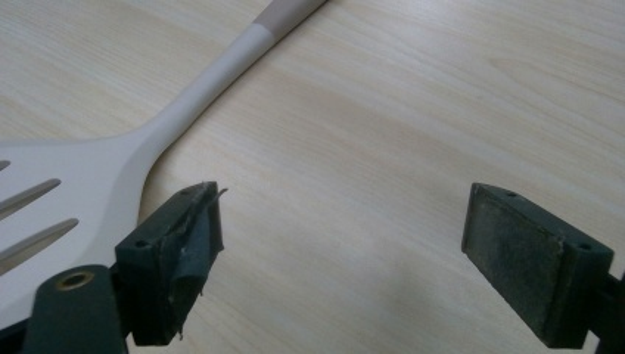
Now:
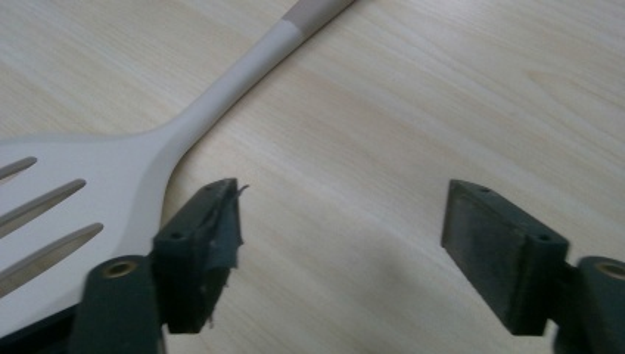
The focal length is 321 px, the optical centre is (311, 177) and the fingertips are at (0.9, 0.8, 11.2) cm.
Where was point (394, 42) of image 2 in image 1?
[361, 40]
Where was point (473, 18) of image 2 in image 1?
[435, 15]
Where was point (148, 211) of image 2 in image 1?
[123, 209]
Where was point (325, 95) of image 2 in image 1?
[297, 91]
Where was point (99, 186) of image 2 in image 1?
[74, 185]
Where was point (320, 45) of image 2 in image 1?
[291, 46]
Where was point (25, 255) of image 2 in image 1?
out of view
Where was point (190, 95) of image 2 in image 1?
[166, 99]
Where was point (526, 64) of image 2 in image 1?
[487, 52]
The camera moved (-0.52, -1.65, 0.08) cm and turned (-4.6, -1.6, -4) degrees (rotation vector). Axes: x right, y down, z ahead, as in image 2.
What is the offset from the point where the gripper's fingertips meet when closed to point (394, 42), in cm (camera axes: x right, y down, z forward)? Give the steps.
Match in image 1: (361, 40)
Lens distortion: small
Without the rotation = (361, 40) rotated by (4.6, 1.6, 4) degrees = (383, 12)
Shift in y = 12 - 42 = -30 px
Pixels from centre = 12 - 177 = -165 px
Depth = (focal length * move down - pixels from centre * move ahead) / shift = (321 * (-1.65) - (-165) * 0.08) / (-30) = (-529.65 - (-13.2)) / (-30) = -516.45 / (-30) = 17.2 cm
Right of the camera = (x - centre x) * depth / focal length = (394 - 311) * 17.2 / 321 = 4.4 cm
Down from the camera = (y - centre y) * depth / focal length = (42 - 177) * 17.2 / 321 = -7.2 cm
From the fingertips = (right, down, depth) - fingertips = (4.4, -7.2, 17.2) - (0.9, 0.8, 11.2) = (3.5, -8.0, 6.0) cm
Is that point where the fingertips would close? no
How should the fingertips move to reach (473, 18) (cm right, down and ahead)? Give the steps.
Match in image 1: (435, 15)
Lens distortion: small
Without the rotation = (435, 15) rotated by (4.6, 1.6, 4) degrees = (464, -11)
Shift in y = -11 - 18 = -29 px
Pixels from centre = -11 - 177 = -188 px
Depth = (focal length * move down - pixels from centre * move ahead) / shift = (321 * (-1.65) - (-188) * 0.08) / (-29) = (-529.65 - (-15.04)) / (-29) = -514.61 / (-29) = 17.7 cm
Right of the camera = (x - centre x) * depth / focal length = (473 - 311) * 17.7 / 321 = 8.9 cm
Down from the camera = (y - centre y) * depth / focal length = (18 - 177) * 17.7 / 321 = -8.8 cm
From the fingertips = (right, down, depth) - fingertips = (8.9, -8.8, 17.7) - (0.9, 0.8, 11.2) = (8.0, -9.6, 6.5) cm
Is that point where the fingertips would close? no
